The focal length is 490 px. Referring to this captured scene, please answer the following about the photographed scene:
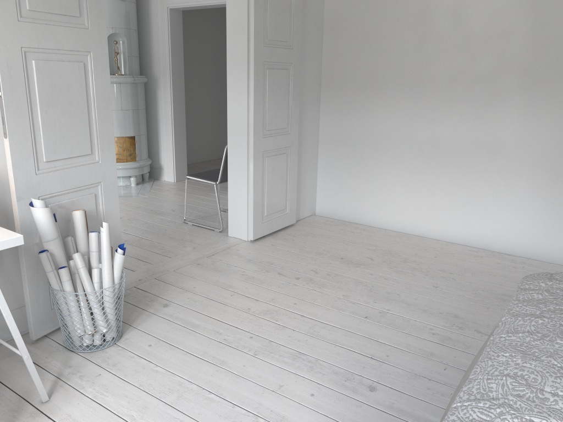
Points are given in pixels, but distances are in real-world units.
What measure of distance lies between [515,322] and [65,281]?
6.63ft

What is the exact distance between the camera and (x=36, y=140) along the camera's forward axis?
7.90ft

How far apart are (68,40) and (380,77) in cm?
277

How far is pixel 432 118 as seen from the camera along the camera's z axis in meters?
4.20

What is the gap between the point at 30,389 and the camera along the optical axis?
2196 millimetres

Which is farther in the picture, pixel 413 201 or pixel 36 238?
pixel 413 201

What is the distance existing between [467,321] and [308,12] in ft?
9.75

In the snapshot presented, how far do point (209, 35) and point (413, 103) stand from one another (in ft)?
14.4

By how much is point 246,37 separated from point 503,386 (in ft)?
10.4

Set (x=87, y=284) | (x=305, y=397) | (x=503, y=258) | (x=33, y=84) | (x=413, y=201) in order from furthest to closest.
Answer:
1. (x=413, y=201)
2. (x=503, y=258)
3. (x=87, y=284)
4. (x=33, y=84)
5. (x=305, y=397)

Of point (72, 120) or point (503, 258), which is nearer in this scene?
point (72, 120)

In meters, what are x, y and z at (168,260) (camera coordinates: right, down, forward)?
(-0.86, 0.39, 3.73)

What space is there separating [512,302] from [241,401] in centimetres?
121

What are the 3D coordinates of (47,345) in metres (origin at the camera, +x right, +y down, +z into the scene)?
(-1.23, 0.71, 2.55)

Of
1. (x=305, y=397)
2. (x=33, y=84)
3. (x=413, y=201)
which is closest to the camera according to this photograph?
(x=305, y=397)

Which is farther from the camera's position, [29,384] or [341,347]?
[341,347]

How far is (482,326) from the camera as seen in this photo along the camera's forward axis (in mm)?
2833

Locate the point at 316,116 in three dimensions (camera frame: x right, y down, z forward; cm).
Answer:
(35, -92, 480)

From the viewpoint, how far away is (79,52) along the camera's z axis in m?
2.56

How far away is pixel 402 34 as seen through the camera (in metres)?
4.21

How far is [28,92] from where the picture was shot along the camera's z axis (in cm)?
233

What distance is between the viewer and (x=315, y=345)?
2.60 meters

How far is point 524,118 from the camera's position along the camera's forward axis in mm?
3798
